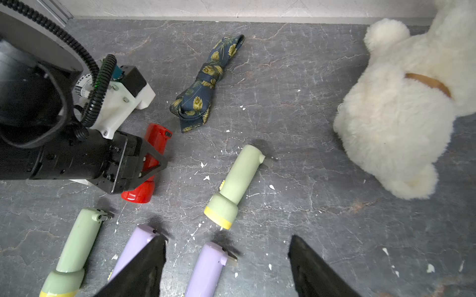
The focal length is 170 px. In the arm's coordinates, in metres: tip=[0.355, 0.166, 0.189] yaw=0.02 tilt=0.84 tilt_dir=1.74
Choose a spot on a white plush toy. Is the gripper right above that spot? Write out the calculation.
White plush toy: pixel (414, 90)
Going straight down, the gripper lands at: (248, 227)
Offset right in the picture ≈ 0.185 m
Offset up in the picture ≈ 0.130 m
Picture right, in the arm's axes = (cos(yaw), sin(yaw)) = (cos(0.02), sin(0.02)) = (1.000, 0.020)
Picture up, in the arm's axes = (-sin(yaw), cos(yaw)) = (-0.020, 1.000)
Move = offset right × picture right + offset up × picture up = 0.185 × (1.000, 0.020) + 0.130 × (-0.020, 1.000) = (0.182, 0.134) m
New position = tip + move = (0.355, 0.166) + (0.182, 0.134) = (0.537, 0.300) m
Length of the move = √(0.182² + 0.134²) = 0.226 m
Lined up (within 0.02 m)? 0.226 ≥ 0.02, so no
